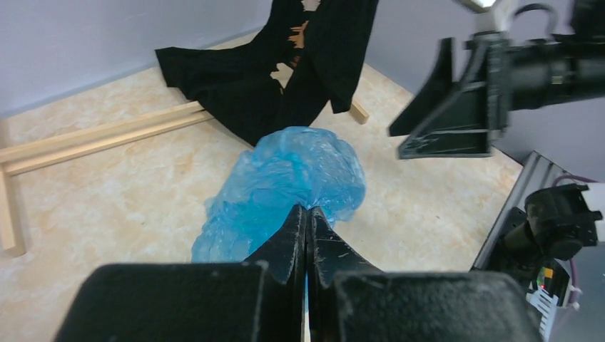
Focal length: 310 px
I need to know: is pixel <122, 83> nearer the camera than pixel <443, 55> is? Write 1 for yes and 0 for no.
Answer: 0
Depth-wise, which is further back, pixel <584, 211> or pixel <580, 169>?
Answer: Pixel <580, 169>
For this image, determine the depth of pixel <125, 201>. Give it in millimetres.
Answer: 448 mm
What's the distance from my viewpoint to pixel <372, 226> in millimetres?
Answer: 508 mm
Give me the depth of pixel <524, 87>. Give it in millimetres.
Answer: 271 mm
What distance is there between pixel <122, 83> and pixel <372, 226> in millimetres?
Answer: 540 mm
